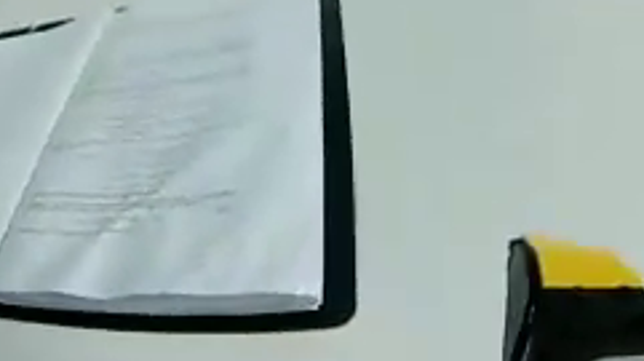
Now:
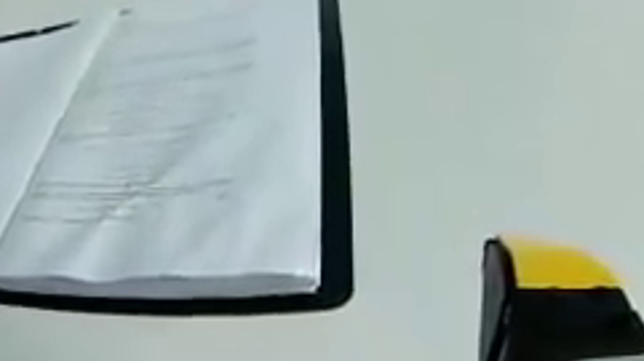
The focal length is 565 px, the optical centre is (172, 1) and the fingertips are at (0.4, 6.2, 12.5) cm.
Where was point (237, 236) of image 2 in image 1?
[240, 252]
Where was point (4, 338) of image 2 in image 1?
[1, 353]
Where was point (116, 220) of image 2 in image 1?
[115, 233]
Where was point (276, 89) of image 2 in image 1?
[277, 94]
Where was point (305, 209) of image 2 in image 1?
[308, 223]
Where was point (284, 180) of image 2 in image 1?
[287, 192]
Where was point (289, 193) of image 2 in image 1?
[292, 206]
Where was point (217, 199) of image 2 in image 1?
[218, 212]
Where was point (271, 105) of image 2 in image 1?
[272, 111]
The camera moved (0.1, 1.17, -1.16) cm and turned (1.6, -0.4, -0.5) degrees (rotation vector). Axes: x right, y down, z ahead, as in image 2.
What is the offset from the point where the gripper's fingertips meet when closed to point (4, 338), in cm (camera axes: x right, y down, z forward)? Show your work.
Match in image 1: (1, 353)
Lens distortion: too large to triangulate
Depth by eye ~ 25.3 cm
Right of the camera ~ -9.0 cm
Down from the camera ~ 18.0 cm
Offset = (right, down, depth) - fingertips = (-9.0, 18.0, 25.3) - (0.4, 6.2, 12.5) = (-9.4, 11.8, 12.8) cm
Between the fingers? no
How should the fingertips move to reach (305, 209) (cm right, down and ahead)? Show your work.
Match in image 1: (308, 223)
Lens distortion: too large to triangulate
Depth by eye ~ 25.6 cm
Right of the camera ~ 6.5 cm
Down from the camera ~ 10.1 cm
Offset = (right, down, depth) - fingertips = (6.5, 10.1, 25.6) - (0.4, 6.2, 12.5) = (6.1, 3.9, 13.1) cm
Between the fingers? no
